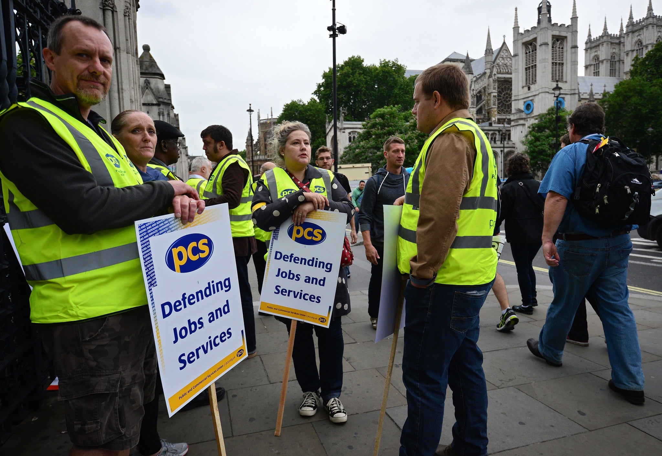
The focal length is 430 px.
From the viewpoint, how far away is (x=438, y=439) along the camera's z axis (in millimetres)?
2158

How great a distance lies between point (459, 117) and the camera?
7.14 feet

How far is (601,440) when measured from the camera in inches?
103

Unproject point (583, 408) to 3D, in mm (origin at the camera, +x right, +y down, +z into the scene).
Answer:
(1795, 1283, 3018)

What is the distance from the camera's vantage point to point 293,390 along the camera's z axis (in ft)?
11.2

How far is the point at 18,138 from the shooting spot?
4.73 ft

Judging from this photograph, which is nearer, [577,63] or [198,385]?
[198,385]

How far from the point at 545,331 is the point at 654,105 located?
57290mm

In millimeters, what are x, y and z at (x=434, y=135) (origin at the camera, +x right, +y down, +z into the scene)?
(527, -471, 2164)

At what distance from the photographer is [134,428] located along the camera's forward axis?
66.7 inches

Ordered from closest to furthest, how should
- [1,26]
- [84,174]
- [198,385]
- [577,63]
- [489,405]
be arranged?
[84,174], [198,385], [1,26], [489,405], [577,63]

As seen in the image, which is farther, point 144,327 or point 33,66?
point 33,66

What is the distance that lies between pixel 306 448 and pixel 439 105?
214cm

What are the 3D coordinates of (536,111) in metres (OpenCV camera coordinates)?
(35.48, -20.13, 73.44)

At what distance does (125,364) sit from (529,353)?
369 cm

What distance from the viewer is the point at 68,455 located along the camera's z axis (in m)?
2.56

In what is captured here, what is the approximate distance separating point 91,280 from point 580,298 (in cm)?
341

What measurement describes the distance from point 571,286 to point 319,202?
85.5 inches

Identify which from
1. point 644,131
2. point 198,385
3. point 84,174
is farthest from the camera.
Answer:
point 644,131

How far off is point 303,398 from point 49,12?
379cm

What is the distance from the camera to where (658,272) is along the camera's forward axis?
858 centimetres

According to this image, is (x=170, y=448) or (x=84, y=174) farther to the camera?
(x=170, y=448)

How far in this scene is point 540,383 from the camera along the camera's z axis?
343cm
